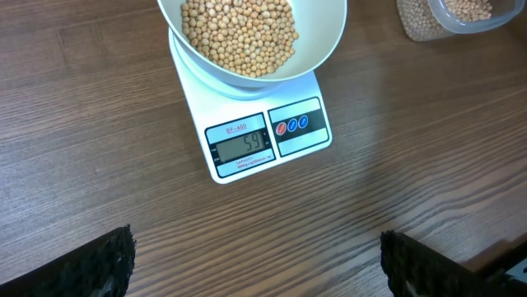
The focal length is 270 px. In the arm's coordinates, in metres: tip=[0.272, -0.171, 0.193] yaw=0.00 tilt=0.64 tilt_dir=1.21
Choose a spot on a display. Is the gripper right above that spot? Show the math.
Display: pixel (245, 144)
Spot straight below the gripper: (214, 204)
Gap right in the image: about 0.029 m
Gap up in the image: about 0.065 m
Image right, in the arm's axes = (cos(yaw), sin(yaw)) = (cos(0.00), sin(0.00)) = (1.000, 0.000)
Image up, in the arm's axes = (-sin(yaw), cos(yaw)) = (0.000, 1.000)
Move = gap right * image right + gap up * image up = 0.029 * (1.000, 0.000) + 0.065 * (0.000, 1.000) = (0.029, 0.065) m
Target = tip + move = (0.272, -0.171) + (0.029, 0.065) = (0.301, -0.106) m
Length of the move = sqrt(0.029^2 + 0.065^2) = 0.071 m
Lined up (within 0.02 m)? 0.071 >= 0.02, so no
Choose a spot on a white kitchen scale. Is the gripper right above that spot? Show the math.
White kitchen scale: pixel (258, 132)
Spot straight below the gripper: (214, 204)
Gap right in the image: about 0.044 m
Gap up in the image: about 0.079 m
Image right, in the arm's axes = (cos(yaw), sin(yaw)) = (cos(0.00), sin(0.00)) = (1.000, 0.000)
Image up, in the arm's axes = (-sin(yaw), cos(yaw)) = (0.000, 1.000)
Move = gap right * image right + gap up * image up = 0.044 * (1.000, 0.000) + 0.079 * (0.000, 1.000) = (0.044, 0.079) m
Target = tip + move = (0.272, -0.171) + (0.044, 0.079) = (0.316, -0.092) m
Length of the move = sqrt(0.044^2 + 0.079^2) = 0.090 m
Lined up (within 0.02 m)? 0.090 >= 0.02, so no
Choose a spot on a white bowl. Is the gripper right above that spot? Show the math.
White bowl: pixel (319, 15)
Spot straight below the gripper: (214, 204)
Gap right in the image: about 0.091 m
Gap up in the image: about 0.194 m
Image right, in the arm's axes = (cos(yaw), sin(yaw)) = (cos(0.00), sin(0.00)) = (1.000, 0.000)
Image up, in the arm's axes = (-sin(yaw), cos(yaw)) = (0.000, 1.000)
Move = gap right * image right + gap up * image up = 0.091 * (1.000, 0.000) + 0.194 * (0.000, 1.000) = (0.091, 0.194) m
Target = tip + move = (0.272, -0.171) + (0.091, 0.194) = (0.363, 0.023) m
Length of the move = sqrt(0.091^2 + 0.194^2) = 0.214 m
Lined up (within 0.02 m)? 0.214 >= 0.02, so no
